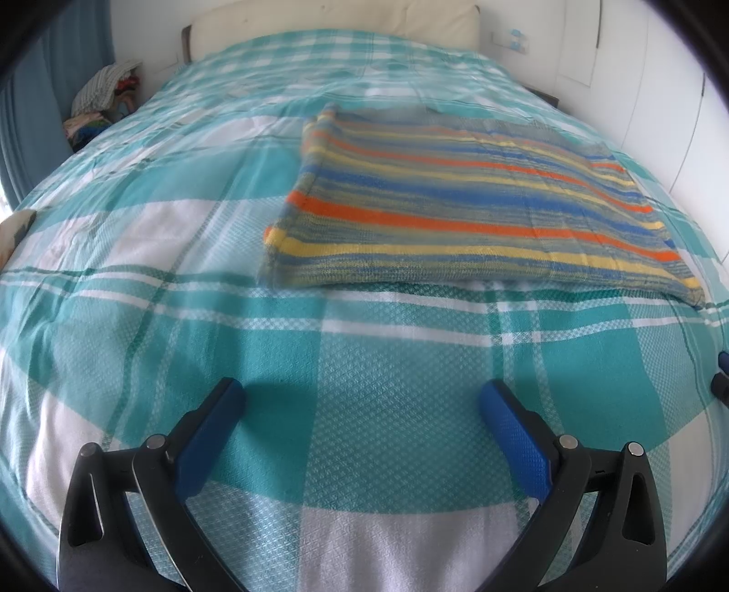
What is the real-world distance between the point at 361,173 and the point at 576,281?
5.59 inches

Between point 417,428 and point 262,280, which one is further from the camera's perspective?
point 262,280

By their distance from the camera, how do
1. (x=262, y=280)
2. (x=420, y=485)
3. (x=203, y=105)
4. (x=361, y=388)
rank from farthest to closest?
1. (x=203, y=105)
2. (x=262, y=280)
3. (x=361, y=388)
4. (x=420, y=485)

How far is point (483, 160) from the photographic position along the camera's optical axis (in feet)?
0.660

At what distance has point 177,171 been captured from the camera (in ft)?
0.665

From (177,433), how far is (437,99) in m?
0.447

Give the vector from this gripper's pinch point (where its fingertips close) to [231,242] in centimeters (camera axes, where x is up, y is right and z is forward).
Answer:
(6.8, -7.3, 1.4)

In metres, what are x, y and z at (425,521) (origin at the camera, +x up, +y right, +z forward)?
(-0.075, 0.022, 0.071)

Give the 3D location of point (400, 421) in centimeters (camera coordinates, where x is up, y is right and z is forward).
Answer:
(-4.4, 1.5, 9.5)

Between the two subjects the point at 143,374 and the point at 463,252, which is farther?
the point at 463,252

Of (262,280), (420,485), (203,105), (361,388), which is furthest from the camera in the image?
(203,105)

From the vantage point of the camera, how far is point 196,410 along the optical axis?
75 mm

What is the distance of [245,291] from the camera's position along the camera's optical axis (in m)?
0.122

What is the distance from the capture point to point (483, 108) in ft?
0.994

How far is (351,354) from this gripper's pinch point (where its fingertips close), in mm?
30

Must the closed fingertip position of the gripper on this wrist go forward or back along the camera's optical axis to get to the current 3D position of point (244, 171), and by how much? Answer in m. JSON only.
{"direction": "forward", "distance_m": 0.063}

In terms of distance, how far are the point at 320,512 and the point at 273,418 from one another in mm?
39

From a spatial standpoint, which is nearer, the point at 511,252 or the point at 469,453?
the point at 469,453

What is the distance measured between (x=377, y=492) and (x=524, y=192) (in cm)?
20.5

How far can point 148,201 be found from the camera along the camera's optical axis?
0.178 meters

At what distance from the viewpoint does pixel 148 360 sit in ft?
0.324

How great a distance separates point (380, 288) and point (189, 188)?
0.593ft

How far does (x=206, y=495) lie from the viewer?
7.4 centimetres

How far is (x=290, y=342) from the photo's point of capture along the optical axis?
0.106m

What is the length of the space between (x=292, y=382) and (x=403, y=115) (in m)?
0.297

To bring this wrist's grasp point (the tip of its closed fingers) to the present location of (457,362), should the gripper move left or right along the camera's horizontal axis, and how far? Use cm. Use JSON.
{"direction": "right", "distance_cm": 4.0}

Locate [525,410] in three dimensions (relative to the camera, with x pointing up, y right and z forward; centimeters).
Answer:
(-3.6, 5.5, 7.6)
